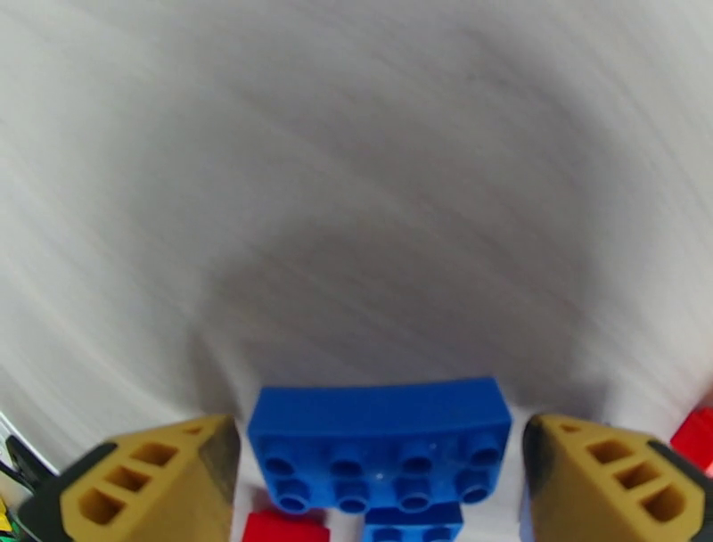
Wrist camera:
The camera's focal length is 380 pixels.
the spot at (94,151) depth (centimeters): 7.2
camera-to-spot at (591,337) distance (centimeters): 9.2
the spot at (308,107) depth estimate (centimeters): 7.3
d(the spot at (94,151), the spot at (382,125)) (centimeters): 7.6
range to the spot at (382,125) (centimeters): 7.4
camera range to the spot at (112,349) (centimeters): 9.0
